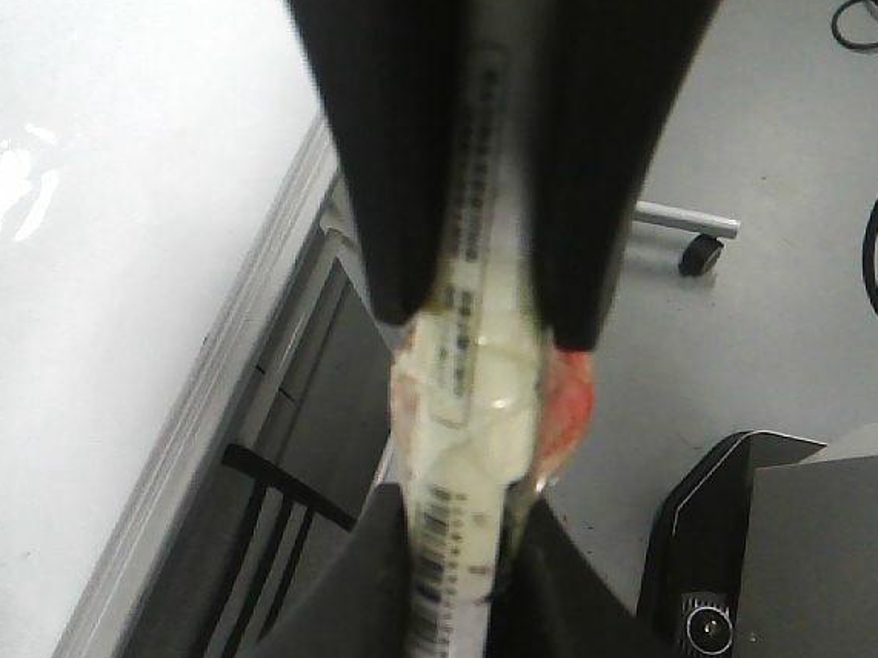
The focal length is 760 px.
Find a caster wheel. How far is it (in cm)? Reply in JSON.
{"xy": [701, 252], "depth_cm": 115.9}
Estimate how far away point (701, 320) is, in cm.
115.1
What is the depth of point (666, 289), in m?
1.18
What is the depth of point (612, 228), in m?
0.07
